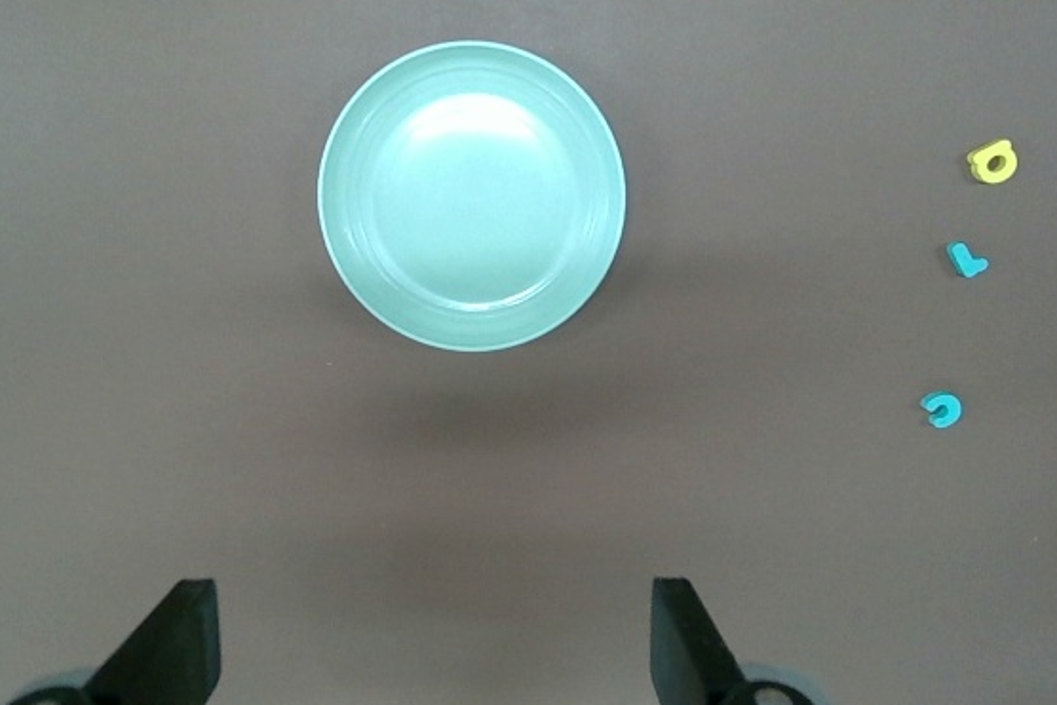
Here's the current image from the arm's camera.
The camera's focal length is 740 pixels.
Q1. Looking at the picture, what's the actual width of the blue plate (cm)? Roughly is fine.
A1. About 20cm.

